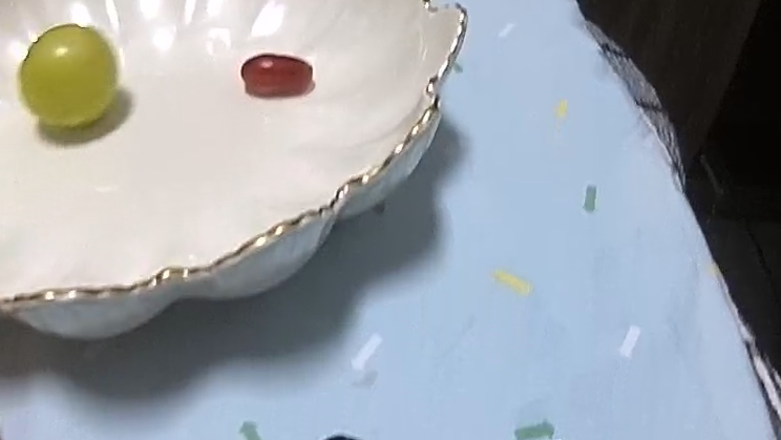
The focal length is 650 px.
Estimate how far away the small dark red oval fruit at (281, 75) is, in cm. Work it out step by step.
Physical size ~ 3.3 cm
Edge pixels: (241, 75), (312, 75)
Size in the image = 312 - 241 = 71 px
Distance from the camera = focal length * physical size / size in the image = 650 * 3.3 / 71 = 30.2 cm
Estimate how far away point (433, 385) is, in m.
0.211
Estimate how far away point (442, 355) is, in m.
0.218
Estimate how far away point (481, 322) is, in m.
0.225
